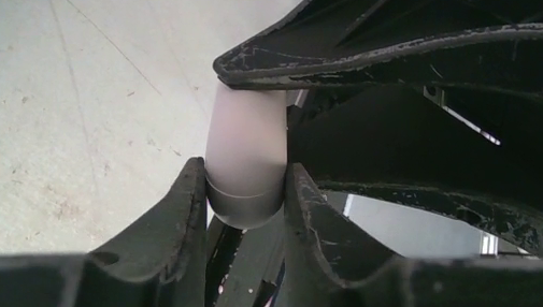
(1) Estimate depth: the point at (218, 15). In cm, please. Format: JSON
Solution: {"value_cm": 41.1}
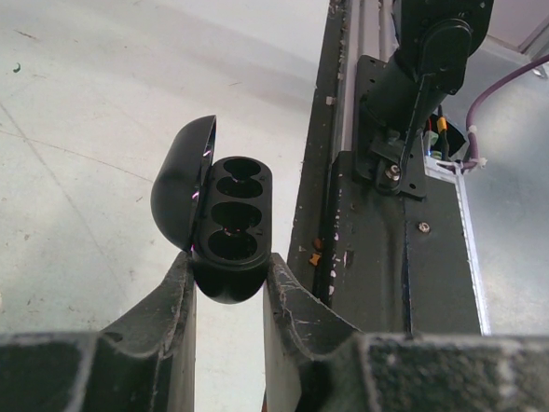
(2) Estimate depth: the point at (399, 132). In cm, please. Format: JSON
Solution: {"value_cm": 38.8}
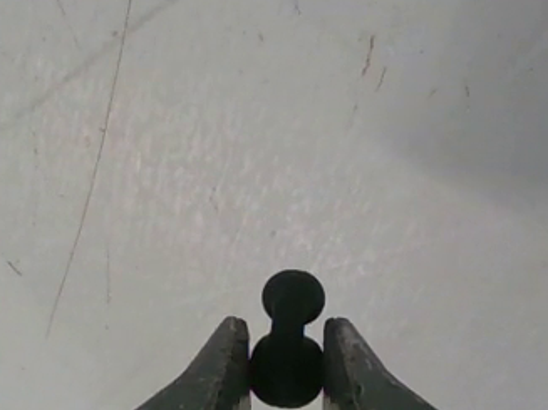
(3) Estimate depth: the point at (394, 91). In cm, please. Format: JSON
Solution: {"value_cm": 18.0}
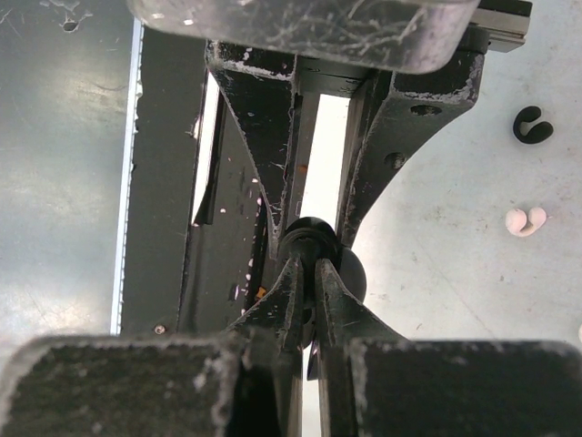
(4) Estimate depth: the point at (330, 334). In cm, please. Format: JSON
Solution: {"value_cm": 7.8}
